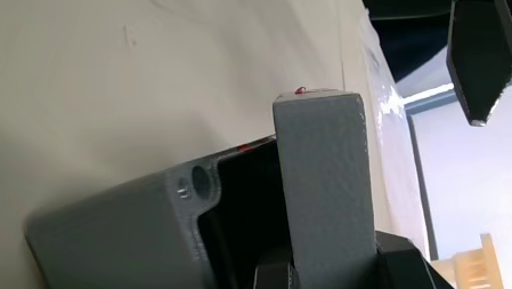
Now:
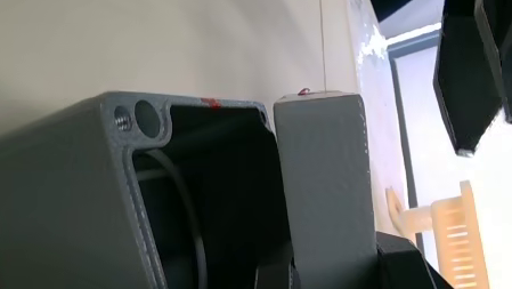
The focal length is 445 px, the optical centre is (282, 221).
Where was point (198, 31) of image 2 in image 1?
[240, 99]
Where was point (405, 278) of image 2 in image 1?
on the gripper
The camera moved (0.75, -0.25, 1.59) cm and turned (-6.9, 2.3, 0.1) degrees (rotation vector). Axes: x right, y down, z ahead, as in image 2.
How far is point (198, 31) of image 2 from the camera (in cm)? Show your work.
Match in image 1: (240, 99)
Lens distortion: small
With the camera's turn undone = (240, 99) rotated by (6.9, -2.3, -0.1) degrees = (219, 38)
Disparity in x = 219 - 198 = 21 px
Pixels from centre = 219 - 282 = -63 px
Depth = (focal length * move right - pixels from centre * move ahead) / disparity = (445 * 0.75 - (-63) * 1.59) / 21 = (333.75 - (-100.17)) / 21 = 433.92 / 21 = 20.7 cm
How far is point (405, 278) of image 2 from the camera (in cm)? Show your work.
Match in image 1: it moves with the camera, so can't triangulate
Estimated depth ~ 7.5 cm
